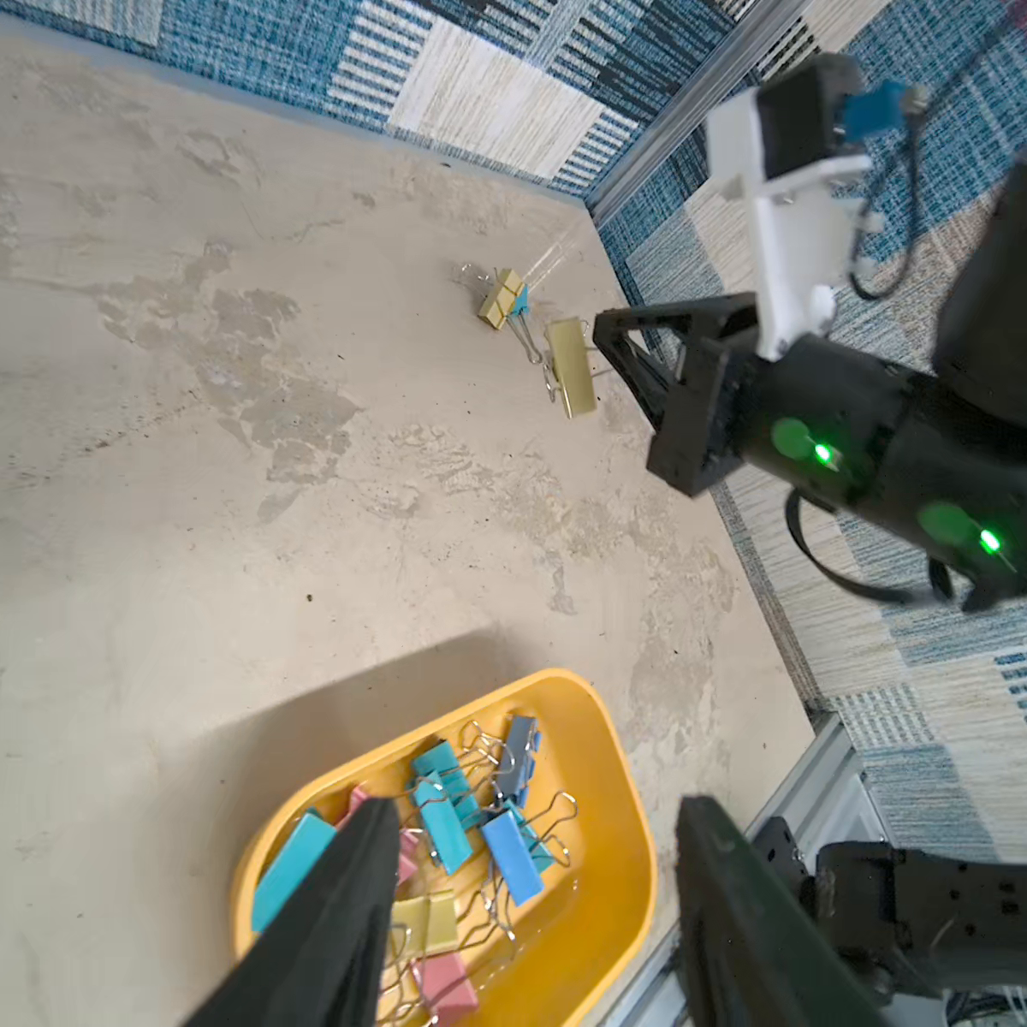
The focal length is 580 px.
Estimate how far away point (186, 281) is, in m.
0.39
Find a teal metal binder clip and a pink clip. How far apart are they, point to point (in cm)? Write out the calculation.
Teal metal binder clip: at (447, 840), depth ≈ 33.7 cm
Pink clip: at (447, 989), depth ≈ 31.5 cm
Difference in the image plane ≈ 6.5 cm
Depth difference = 33.7 − 31.5 = 2.2 cm
Total distance = √(difference in the image plane² + depth difference²) = √(6.5² + 2.2²) = 6.9 cm
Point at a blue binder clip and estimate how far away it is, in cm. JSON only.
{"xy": [504, 840], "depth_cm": 35.1}
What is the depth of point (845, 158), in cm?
20.5
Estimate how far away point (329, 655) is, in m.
0.36
